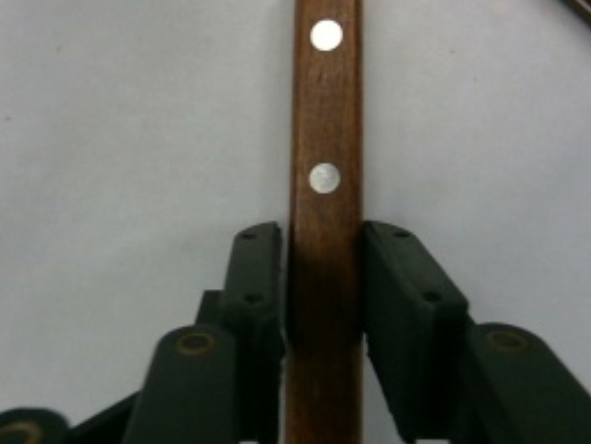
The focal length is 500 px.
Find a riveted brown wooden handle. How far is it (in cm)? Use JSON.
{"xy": [323, 366], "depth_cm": 9.1}
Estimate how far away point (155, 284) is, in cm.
11.0
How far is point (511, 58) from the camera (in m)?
0.107
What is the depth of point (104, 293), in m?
0.110
